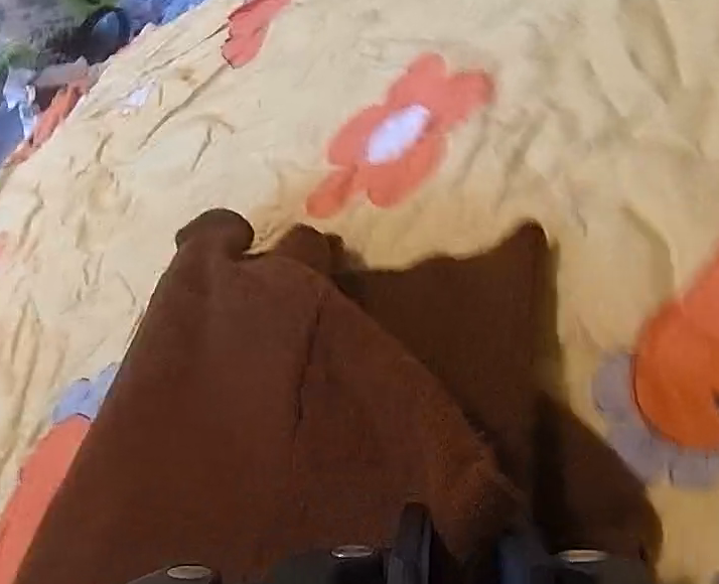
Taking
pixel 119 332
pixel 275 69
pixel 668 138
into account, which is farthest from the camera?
pixel 275 69

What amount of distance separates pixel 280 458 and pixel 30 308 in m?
0.42

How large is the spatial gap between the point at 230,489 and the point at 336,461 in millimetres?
38

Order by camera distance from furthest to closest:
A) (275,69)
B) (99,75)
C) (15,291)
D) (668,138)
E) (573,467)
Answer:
1. (99,75)
2. (15,291)
3. (275,69)
4. (668,138)
5. (573,467)

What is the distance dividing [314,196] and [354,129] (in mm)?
46

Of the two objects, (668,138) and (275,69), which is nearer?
(668,138)

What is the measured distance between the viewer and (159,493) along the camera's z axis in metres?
0.22

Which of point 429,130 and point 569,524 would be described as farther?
point 429,130

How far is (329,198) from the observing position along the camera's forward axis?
1.126 feet

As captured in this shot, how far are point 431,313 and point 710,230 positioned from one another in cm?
8.7

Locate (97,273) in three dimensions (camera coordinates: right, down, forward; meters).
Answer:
(-0.183, -0.015, 0.498)

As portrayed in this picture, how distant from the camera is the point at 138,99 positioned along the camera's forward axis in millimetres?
685

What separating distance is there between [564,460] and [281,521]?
0.08 metres

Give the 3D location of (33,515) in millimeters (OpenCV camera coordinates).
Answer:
(-182, 117, 371)

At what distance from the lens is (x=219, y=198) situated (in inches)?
16.94

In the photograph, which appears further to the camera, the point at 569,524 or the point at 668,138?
the point at 668,138

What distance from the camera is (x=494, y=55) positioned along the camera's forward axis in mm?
326

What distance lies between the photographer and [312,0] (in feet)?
1.77

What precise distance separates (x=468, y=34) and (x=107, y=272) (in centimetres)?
28.2

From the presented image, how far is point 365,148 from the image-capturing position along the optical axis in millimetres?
353

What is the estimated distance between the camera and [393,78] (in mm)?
376

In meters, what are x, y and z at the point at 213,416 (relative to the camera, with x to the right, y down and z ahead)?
(-0.047, 0.039, 0.233)

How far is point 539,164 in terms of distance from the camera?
261 millimetres
